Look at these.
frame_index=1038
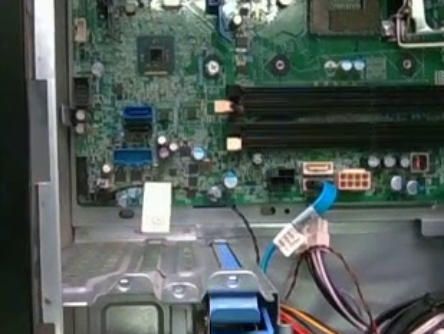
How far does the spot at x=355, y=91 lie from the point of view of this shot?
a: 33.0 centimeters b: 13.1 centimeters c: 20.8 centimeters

a: 33.0 centimeters

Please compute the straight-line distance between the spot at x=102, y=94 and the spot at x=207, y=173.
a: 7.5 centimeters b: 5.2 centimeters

a: 7.5 centimeters

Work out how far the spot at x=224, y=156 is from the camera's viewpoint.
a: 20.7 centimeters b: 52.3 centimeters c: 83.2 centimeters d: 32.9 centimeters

d: 32.9 centimeters

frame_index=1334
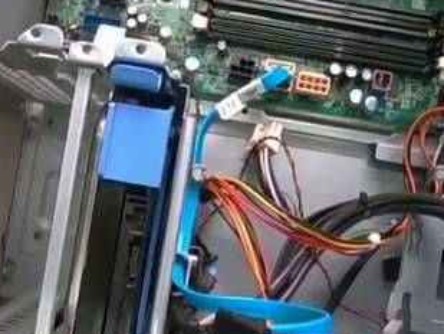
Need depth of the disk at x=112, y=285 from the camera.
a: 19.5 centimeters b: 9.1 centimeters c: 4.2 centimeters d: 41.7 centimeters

a: 19.5 centimeters

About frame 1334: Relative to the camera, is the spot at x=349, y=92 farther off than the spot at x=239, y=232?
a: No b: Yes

b: Yes

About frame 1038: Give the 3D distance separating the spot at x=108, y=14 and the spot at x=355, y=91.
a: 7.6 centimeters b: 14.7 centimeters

b: 14.7 centimeters

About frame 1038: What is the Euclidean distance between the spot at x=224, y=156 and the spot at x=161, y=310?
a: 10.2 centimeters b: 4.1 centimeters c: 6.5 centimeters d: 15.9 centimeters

a: 10.2 centimeters

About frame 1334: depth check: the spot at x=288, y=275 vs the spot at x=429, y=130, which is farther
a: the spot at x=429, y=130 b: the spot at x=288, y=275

a: the spot at x=429, y=130

